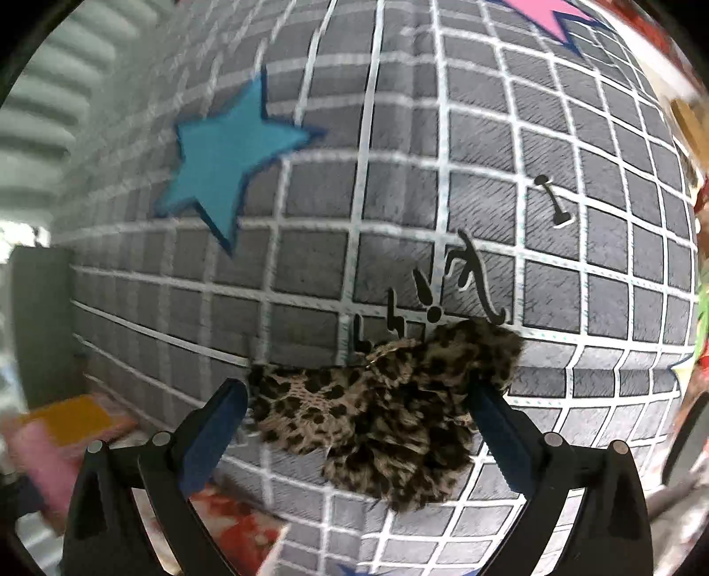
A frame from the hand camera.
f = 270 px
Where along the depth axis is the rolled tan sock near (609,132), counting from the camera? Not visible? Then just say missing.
missing
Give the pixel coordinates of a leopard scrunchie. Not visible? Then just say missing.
(386,417)
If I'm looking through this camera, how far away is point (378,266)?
~0.13 meters
